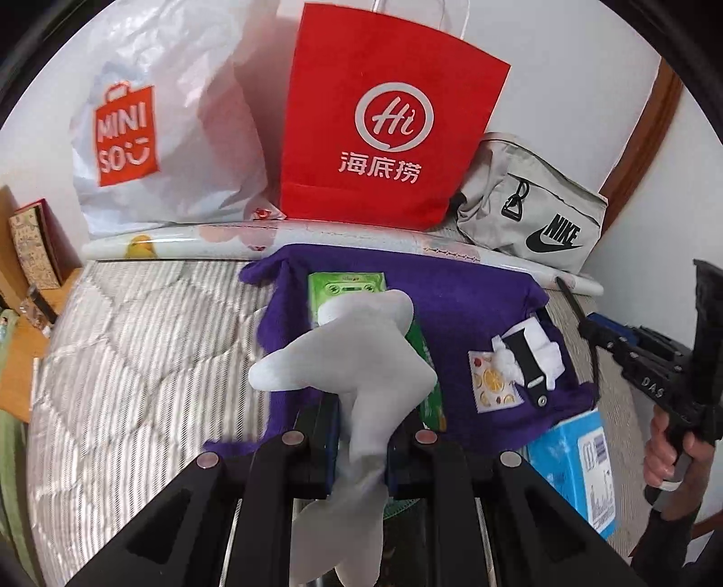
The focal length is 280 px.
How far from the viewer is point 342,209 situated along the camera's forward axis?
1.089 feet

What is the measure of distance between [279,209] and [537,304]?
1.181 feet

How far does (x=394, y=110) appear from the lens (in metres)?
0.229

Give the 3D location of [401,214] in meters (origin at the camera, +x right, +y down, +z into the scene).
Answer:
(0.058, -0.129, 0.345)

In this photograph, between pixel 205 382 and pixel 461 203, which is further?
pixel 461 203

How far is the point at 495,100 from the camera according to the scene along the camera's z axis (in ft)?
0.707

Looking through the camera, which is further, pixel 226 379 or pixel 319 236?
pixel 319 236

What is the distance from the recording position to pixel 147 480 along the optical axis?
141mm

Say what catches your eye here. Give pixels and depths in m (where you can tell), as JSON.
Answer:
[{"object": "white sock", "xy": [362, 361], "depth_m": 0.108}, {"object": "plastic bag", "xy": [181, 90]}, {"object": "white wall", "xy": [565, 54]}, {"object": "red bag", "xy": [389, 113], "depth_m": 0.231}]

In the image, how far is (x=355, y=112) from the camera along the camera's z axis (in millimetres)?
229

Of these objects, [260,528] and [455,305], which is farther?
[455,305]

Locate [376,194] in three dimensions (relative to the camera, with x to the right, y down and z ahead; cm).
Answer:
(2.4, -14.6, 31.8)

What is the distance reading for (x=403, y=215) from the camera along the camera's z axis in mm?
347

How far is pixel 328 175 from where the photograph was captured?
293 mm

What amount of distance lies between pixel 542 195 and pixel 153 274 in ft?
1.694

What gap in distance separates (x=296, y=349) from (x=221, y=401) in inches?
5.25

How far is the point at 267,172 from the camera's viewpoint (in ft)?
1.000

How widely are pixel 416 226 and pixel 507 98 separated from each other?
28.4 cm
